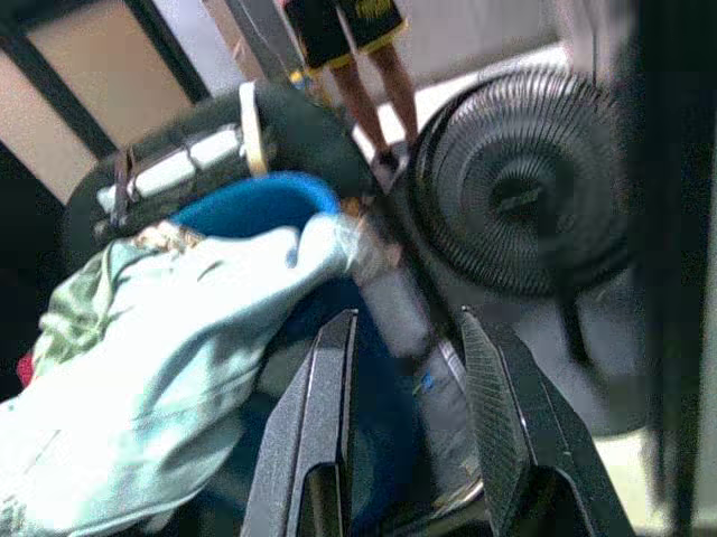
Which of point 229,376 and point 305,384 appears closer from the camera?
point 305,384

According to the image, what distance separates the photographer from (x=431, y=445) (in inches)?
21.38

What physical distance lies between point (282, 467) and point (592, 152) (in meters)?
0.60

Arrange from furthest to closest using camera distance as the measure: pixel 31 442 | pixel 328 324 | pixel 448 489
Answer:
pixel 448 489, pixel 31 442, pixel 328 324

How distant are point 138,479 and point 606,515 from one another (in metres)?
0.24

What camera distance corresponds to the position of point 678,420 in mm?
449

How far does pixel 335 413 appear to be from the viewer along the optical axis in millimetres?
75

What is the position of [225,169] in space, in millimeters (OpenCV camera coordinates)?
(-159, -112, 547)

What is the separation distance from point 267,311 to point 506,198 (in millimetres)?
479

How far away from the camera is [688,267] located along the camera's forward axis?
1.128 feet

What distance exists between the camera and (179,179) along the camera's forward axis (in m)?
0.53

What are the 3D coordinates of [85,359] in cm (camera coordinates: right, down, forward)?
(-18.3, 6.5, 30.4)

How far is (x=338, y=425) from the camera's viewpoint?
0.07 metres

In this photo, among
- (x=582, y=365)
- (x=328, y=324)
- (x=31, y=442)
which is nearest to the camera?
(x=328, y=324)

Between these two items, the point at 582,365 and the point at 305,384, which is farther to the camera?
the point at 582,365

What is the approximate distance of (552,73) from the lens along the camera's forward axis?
1.877ft

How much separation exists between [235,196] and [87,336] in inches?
8.27

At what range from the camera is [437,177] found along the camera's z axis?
694 mm

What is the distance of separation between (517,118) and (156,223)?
1.563 feet

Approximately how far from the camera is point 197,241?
1.613ft

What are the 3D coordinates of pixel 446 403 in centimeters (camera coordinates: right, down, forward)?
(11.1, 17.8, 57.4)

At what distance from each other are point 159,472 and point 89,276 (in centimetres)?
29.0

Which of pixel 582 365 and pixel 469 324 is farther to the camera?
pixel 582 365
